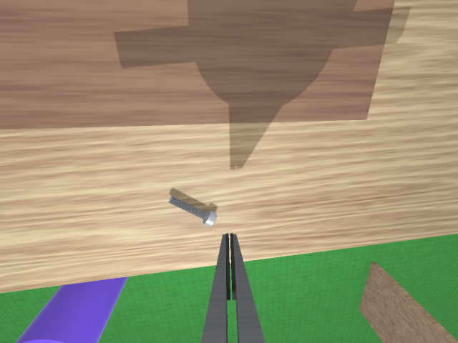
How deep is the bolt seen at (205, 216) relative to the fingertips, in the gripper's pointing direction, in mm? 48 mm.
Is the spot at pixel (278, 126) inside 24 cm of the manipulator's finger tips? Yes.
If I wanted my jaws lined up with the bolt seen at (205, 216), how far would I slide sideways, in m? 0.023 m left.
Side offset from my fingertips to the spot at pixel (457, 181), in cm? 26.8 cm right.
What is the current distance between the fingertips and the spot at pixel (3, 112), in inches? 8.1 in.
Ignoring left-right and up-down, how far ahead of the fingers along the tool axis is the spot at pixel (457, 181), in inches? 3.3 in.
